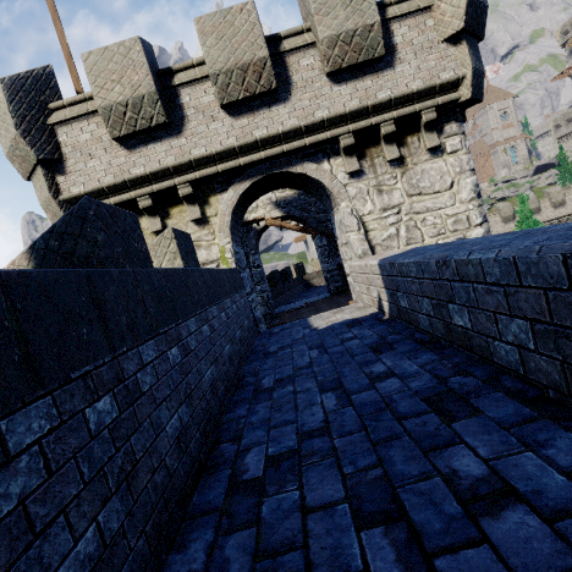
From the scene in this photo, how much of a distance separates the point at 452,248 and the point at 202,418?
3159 mm

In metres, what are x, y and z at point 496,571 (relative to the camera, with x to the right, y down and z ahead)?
(0.82, 1.11, 1.49)

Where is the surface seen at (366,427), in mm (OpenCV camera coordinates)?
(626, 1108, 3024)

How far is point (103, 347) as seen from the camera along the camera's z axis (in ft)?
7.31

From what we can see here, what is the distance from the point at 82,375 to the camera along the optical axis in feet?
6.40

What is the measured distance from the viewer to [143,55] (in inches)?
338

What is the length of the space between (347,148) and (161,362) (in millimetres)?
7834

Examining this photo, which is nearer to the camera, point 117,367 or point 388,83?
point 117,367

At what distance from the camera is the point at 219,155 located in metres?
9.21

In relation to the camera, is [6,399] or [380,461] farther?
[380,461]

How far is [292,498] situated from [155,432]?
98 centimetres

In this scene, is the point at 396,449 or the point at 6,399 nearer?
the point at 6,399

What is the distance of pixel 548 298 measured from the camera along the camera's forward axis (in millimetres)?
2419

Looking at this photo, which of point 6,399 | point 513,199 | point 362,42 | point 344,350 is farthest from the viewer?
point 513,199

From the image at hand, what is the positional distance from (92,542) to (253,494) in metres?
1.14

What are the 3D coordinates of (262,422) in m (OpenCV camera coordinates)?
(-0.23, 1.32, 3.74)

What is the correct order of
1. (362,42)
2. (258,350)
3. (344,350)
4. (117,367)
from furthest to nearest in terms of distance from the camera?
(362,42)
(258,350)
(344,350)
(117,367)

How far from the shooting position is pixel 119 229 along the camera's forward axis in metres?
4.65

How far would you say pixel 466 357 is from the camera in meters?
3.84

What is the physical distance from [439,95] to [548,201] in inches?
1807

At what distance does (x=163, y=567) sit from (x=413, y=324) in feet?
14.3

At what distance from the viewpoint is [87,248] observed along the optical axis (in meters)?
4.13

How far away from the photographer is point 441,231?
974 cm
